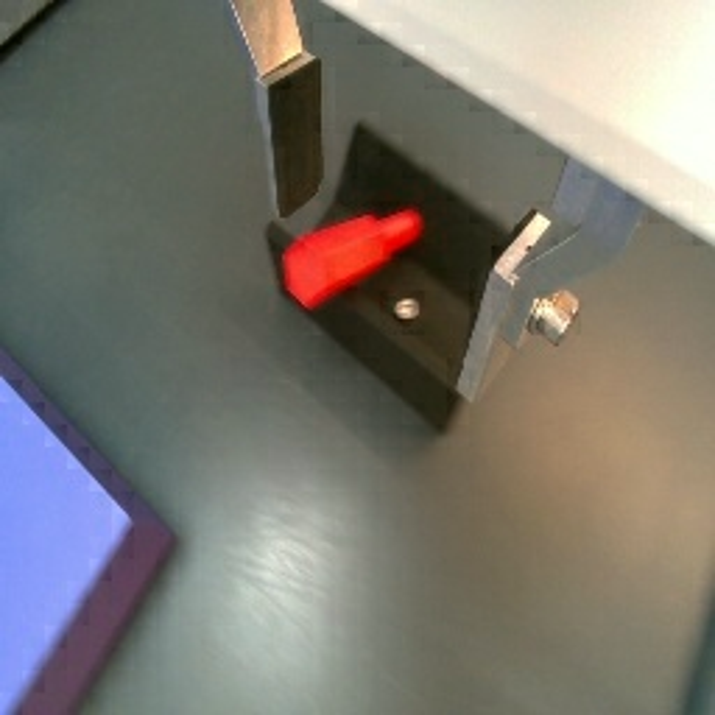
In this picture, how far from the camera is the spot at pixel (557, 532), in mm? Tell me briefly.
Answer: 229 millimetres, roughly.
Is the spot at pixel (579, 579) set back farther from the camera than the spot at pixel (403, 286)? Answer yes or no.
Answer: no
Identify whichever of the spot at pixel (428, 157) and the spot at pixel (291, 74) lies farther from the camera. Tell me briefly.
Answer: The spot at pixel (428, 157), by depth.
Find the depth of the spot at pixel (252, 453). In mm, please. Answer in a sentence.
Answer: It's about 244 millimetres away.
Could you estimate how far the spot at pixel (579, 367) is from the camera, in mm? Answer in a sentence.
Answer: I'd say 256 millimetres.
